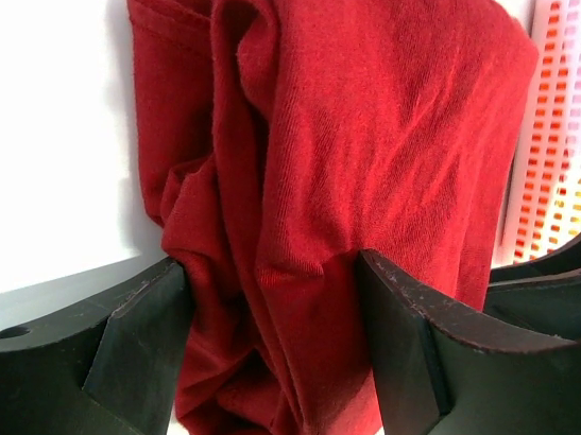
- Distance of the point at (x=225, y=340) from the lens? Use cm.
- 12.9 centimeters.
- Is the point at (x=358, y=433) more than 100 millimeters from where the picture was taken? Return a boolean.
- True
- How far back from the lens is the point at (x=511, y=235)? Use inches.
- 14.8 inches.
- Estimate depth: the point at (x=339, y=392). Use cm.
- 12.3 centimeters.
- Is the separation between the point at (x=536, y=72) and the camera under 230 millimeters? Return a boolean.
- False
